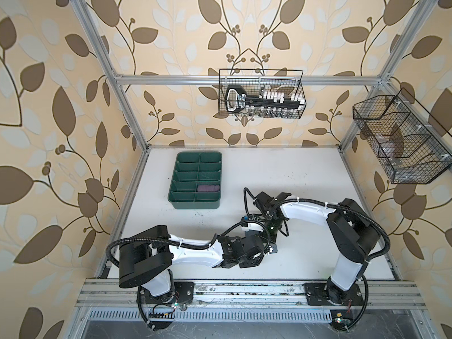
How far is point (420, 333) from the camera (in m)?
0.684
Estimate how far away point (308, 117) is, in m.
1.101
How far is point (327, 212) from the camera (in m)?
0.526
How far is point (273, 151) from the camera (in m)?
1.218
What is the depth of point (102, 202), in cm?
88.2
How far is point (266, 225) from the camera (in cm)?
77.0
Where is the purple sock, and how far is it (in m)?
(202, 188), 0.982 m
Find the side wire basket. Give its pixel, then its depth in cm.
(410, 148), 74.6 cm
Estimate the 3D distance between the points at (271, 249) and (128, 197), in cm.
77.3
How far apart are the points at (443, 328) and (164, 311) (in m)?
0.925
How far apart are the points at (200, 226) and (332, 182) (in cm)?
69.9
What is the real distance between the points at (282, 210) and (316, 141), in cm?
73.9
